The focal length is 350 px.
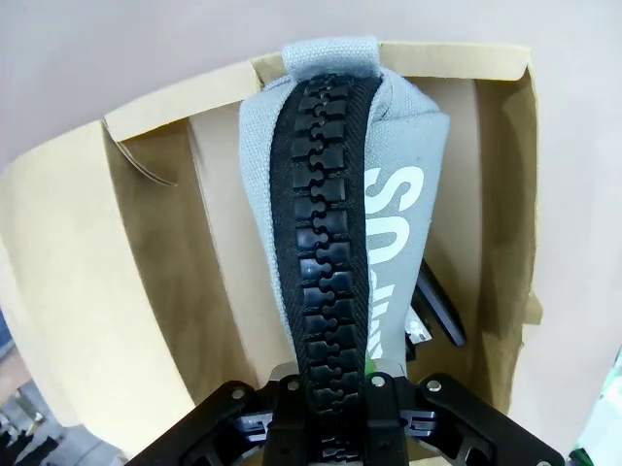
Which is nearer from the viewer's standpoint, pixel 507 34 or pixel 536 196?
pixel 536 196

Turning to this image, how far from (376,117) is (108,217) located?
12.6 cm

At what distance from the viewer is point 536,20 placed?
0.161 m

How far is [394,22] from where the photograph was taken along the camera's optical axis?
6.92 inches

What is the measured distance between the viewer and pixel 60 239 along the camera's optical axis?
0.159m

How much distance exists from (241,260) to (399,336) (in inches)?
5.45

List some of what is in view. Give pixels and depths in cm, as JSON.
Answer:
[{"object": "box walls", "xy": [78, 320], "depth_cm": 18.1}]

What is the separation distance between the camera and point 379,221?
0.105 meters

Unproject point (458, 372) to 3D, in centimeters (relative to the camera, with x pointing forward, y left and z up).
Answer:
(25.7, -12.0, -11.0)

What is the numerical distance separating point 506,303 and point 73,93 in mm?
326

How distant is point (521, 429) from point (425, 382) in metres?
0.034

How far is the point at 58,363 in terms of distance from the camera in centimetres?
22.2

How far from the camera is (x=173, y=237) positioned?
0.614ft

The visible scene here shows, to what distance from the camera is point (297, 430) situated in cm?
8.3

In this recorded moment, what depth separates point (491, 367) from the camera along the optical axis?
0.667 ft

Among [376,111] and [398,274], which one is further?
[398,274]

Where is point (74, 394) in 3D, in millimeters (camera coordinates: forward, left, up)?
(232, 202, -133)

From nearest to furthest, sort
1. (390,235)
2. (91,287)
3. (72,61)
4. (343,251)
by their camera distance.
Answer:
(343,251), (390,235), (91,287), (72,61)
